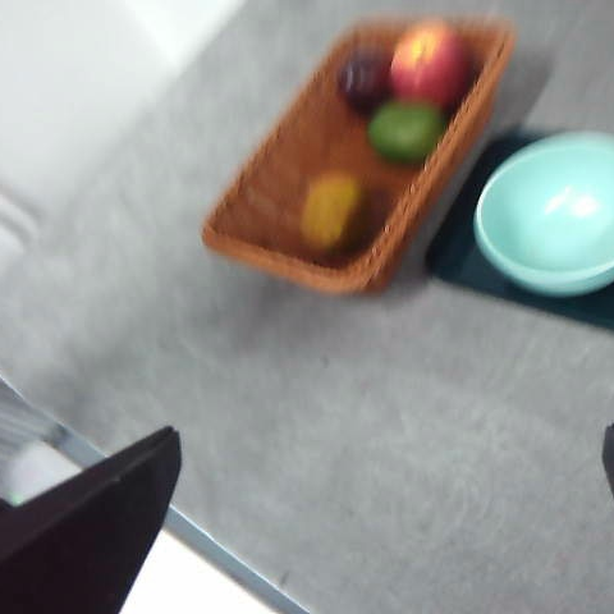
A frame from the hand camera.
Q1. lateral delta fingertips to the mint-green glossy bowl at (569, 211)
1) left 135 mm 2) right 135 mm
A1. 2) right 135 mm

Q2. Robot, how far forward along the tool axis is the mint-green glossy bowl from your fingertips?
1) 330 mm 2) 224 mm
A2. 1) 330 mm

